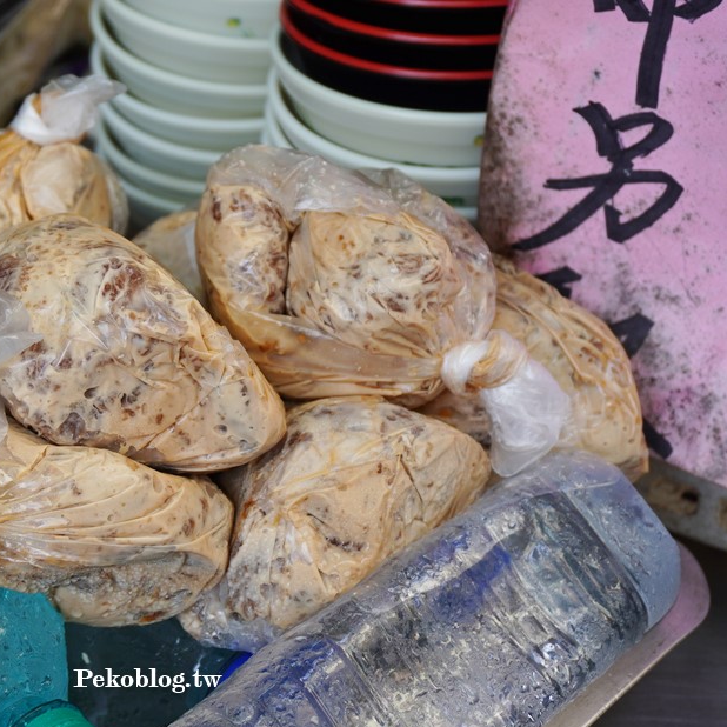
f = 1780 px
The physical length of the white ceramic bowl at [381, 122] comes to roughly 9.0 centimeters.
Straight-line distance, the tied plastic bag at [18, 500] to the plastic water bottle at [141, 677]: 11.7 centimeters.
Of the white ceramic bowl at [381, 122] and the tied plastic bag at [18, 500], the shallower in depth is the tied plastic bag.
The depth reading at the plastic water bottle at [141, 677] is 71.2 centimeters.
